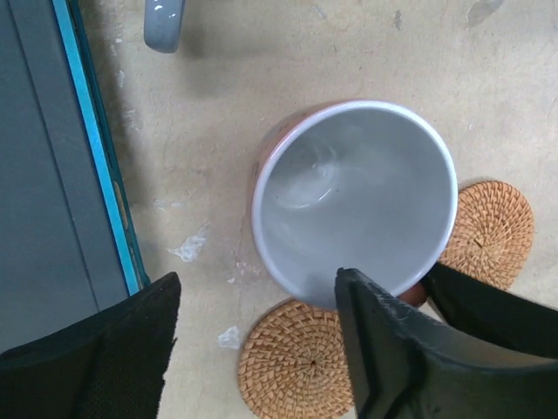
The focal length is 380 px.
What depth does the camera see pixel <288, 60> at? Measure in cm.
22.4 centimetres
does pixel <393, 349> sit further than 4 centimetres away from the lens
yep
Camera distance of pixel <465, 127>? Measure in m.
0.264 metres
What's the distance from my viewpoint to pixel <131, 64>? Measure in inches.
8.0 inches
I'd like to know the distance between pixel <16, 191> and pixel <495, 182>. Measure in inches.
11.7 inches
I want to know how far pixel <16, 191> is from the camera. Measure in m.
0.164 metres
